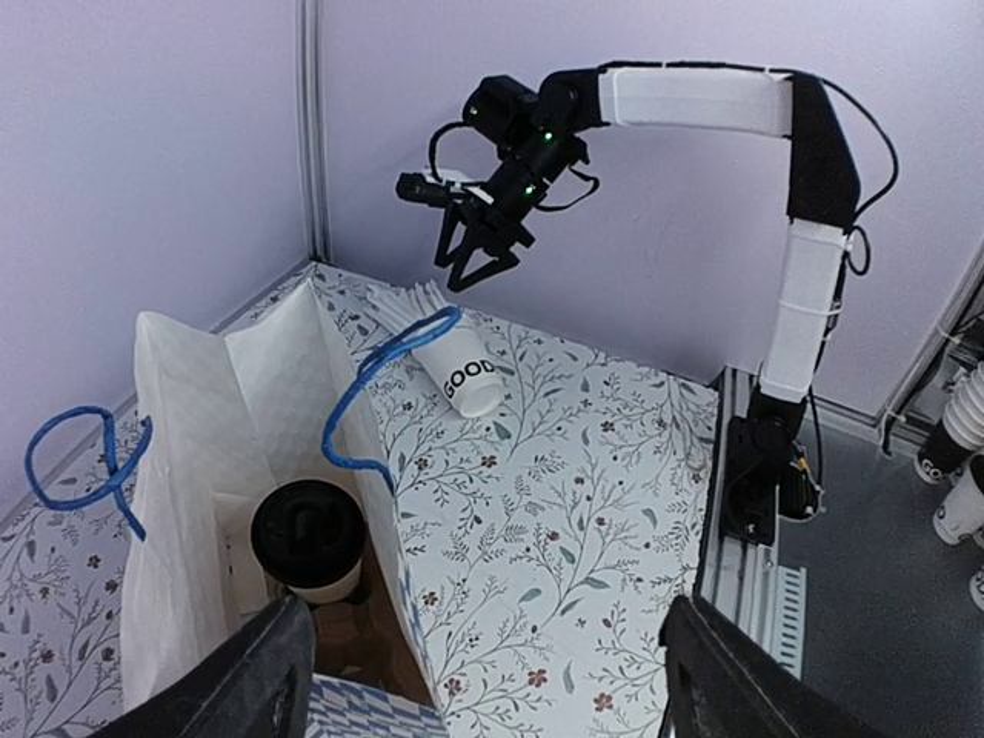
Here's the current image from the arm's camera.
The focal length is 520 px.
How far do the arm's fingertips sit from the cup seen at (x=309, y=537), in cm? 29.6
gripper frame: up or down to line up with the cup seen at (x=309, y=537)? down
